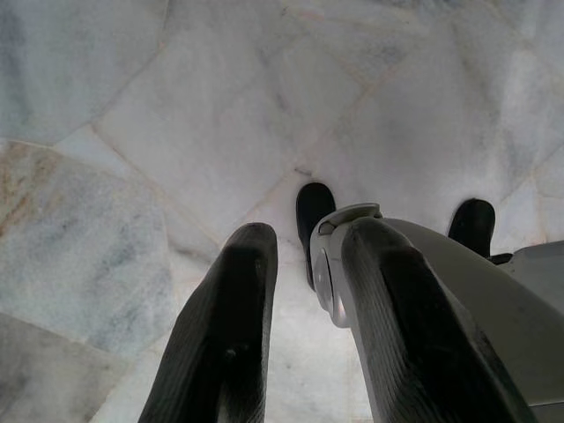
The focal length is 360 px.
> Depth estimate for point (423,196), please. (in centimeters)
around 64.8 cm
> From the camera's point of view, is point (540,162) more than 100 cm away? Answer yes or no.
no
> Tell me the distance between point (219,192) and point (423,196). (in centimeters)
around 36.9 cm
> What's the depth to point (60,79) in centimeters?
around 64.6 cm
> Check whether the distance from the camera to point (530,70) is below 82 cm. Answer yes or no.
yes
